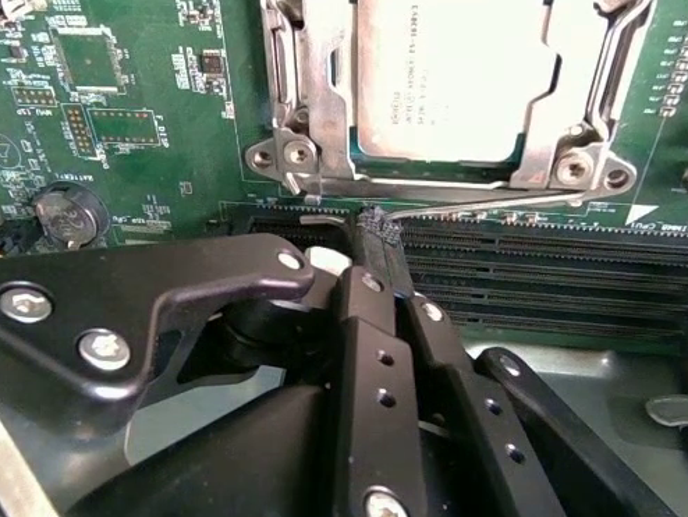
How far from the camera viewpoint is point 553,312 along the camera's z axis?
172 millimetres

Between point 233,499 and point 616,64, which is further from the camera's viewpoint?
point 616,64

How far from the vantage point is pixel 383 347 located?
0.098 meters

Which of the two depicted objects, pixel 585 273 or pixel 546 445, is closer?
pixel 546 445

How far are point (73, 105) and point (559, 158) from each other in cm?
13.2

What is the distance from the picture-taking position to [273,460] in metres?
0.071

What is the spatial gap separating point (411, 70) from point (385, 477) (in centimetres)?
9.3

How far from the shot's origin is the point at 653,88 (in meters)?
0.130

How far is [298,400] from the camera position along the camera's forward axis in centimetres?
8.4

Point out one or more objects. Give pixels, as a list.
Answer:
- thin silvery wire locking lever (507,201)

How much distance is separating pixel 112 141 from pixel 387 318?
10.2 centimetres

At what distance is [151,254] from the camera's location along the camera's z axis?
3.61 inches

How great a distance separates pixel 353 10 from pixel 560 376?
0.131 metres

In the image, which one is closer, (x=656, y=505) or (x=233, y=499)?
(x=233, y=499)

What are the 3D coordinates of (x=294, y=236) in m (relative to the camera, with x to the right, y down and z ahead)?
(-0.015, -0.007, 0.164)

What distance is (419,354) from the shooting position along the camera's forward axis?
11.1 cm

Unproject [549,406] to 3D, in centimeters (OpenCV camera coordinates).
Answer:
(4.1, 2.9, 10.9)

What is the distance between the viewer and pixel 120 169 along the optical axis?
16.6cm
